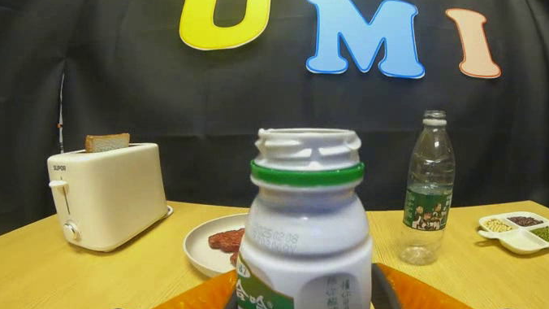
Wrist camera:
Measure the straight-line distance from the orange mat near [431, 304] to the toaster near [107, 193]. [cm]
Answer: That's roughly 37.5 cm.
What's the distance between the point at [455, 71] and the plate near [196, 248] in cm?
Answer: Around 81.0 cm, point to point.
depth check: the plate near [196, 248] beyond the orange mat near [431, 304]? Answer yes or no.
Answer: Yes
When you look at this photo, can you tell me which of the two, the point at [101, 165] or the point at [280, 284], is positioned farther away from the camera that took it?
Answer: The point at [101, 165] sits farther back.
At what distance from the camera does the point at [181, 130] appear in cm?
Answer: Roughly 66.9 cm.
